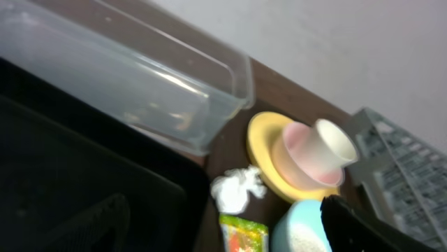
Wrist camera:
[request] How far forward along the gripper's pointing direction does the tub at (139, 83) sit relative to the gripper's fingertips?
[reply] 16.4cm
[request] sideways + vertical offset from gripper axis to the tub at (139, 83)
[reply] 9.0cm to the left, then 0.8cm up
